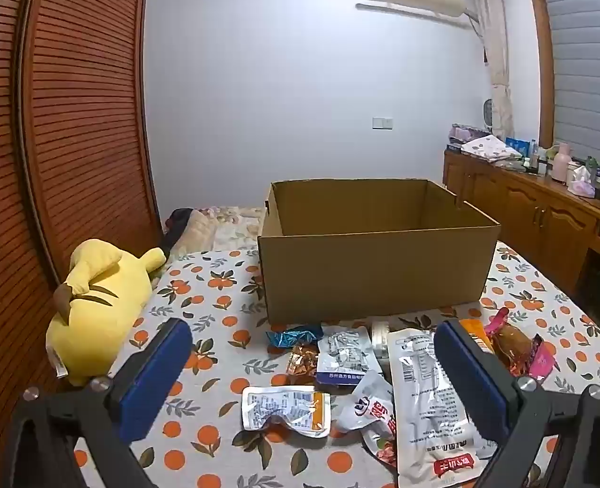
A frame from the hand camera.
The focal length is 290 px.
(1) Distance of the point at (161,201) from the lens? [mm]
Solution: The distance between the camera and the point at (161,201) comes out to 2230 millimetres.
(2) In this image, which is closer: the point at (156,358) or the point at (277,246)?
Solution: Between the point at (156,358) and the point at (277,246), the lens is nearest to the point at (156,358).
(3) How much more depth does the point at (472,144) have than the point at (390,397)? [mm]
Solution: The depth of the point at (472,144) minus the depth of the point at (390,397) comes out to 1546 millimetres.
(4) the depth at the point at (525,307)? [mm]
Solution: From the lens, the point at (525,307) is about 335 millimetres away.
